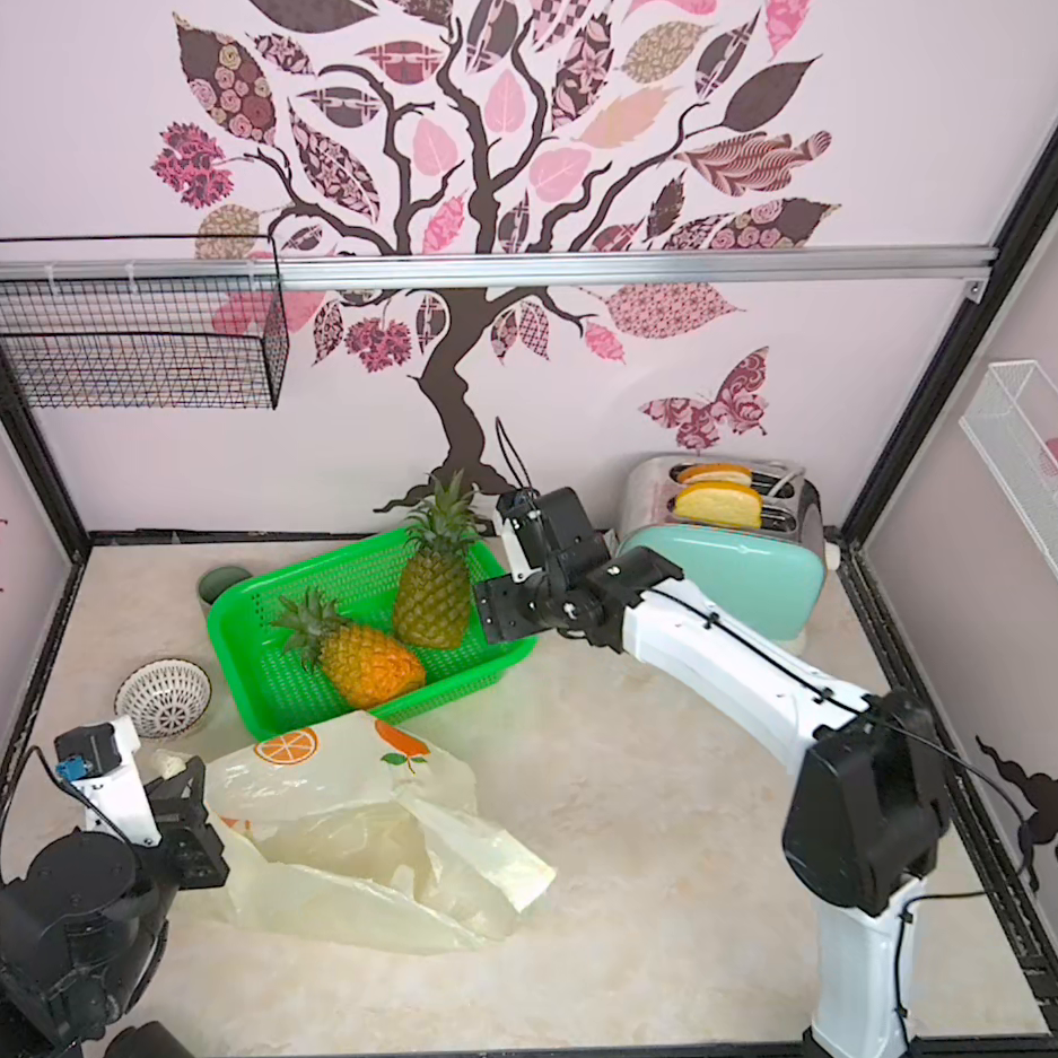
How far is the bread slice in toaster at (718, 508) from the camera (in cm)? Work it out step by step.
Actual size ≈ 10.3 cm
Endpoints: (674, 508), (762, 508)
Size in pixels = 762 − 674 = 88 px
Focal length ≈ 820 px
Distance = focal length × actual size ÷ size in pixels = 820 × 10.3 ÷ 88 = 96.0 cm
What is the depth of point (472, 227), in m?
0.93
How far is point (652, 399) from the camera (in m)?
1.11
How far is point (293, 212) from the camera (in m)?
0.91
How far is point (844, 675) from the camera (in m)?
1.08
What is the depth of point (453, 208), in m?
0.91
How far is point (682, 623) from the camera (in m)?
0.61
